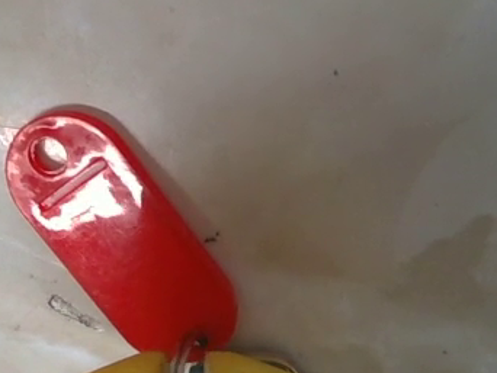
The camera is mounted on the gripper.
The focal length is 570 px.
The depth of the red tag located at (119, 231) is 9 centimeters.
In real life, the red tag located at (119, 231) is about 4 centimeters long.
